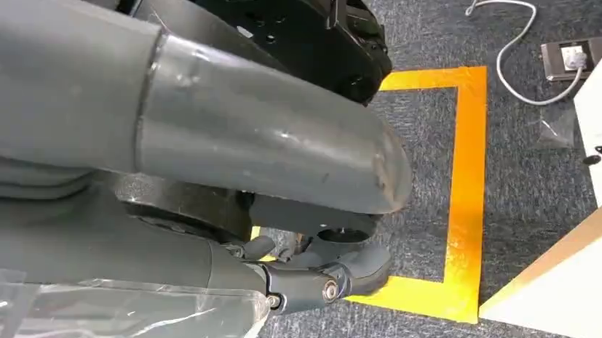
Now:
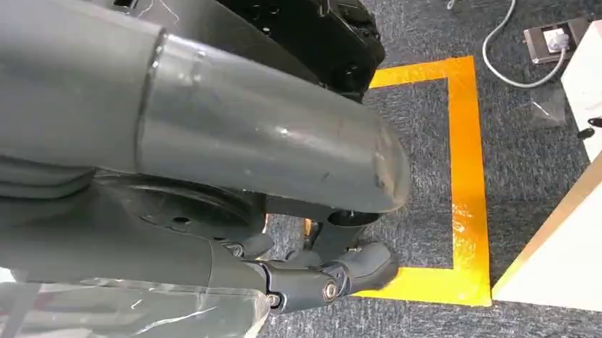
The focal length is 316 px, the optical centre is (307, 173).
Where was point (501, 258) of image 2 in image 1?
[493, 277]
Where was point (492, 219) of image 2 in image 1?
[487, 236]
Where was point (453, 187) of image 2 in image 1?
[452, 200]
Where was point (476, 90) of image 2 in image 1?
[485, 102]
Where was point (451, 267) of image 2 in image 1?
[442, 280]
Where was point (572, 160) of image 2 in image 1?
[575, 184]
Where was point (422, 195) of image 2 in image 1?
[420, 205]
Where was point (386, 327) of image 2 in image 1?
[371, 333]
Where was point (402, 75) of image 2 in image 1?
[412, 80]
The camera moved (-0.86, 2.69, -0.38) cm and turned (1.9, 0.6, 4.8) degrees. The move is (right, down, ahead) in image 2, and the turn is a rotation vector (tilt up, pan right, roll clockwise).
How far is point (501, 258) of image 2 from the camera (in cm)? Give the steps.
Same point in image 1: (493, 277)
Lens distortion: small
With the camera's turn undone = (493, 277) rotated by (-1.9, -0.6, -4.8) degrees = (499, 272)
Shift in y = 272 - 258 = 14 px
Pixels from centre = 272 - 173 = 99 px
Depth = (focal length * move down - pixels from centre * move ahead) / shift = (316 * 2.69 - 99 * (-0.38)) / 14 = (850.04 - (-37.62)) / 14 = 887.66 / 14 = 63.4 cm
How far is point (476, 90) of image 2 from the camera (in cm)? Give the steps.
Same point in image 1: (485, 102)
Lens distortion: small
With the camera's turn undone = (485, 102) rotated by (-1.9, -0.6, -4.8) degrees = (473, 99)
Shift in y = 99 - 90 = 9 px, too small to triangulate
Depth by eye ≈ 84.3 cm
